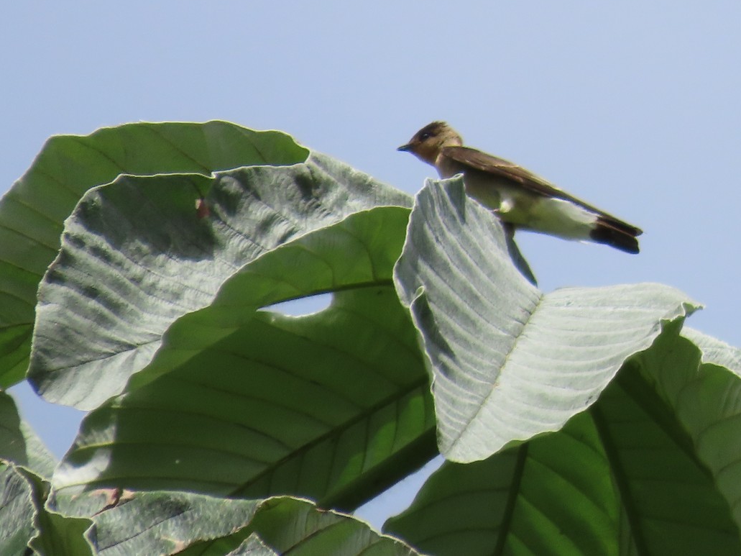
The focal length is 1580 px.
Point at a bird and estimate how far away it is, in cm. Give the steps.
Location: (519, 190)
Edge pixels: (410, 139), (637, 251)
Apparent size = sqrt((637 - 410)^2 + (251 - 139)^2) = 253 px
Real size: about 12.2 cm
Depth = focal length * real size / apparent size = 1580 * 12.2 / 253 = 76.2 cm
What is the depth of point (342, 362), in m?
0.418
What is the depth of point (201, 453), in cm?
40.9
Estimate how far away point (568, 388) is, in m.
0.375
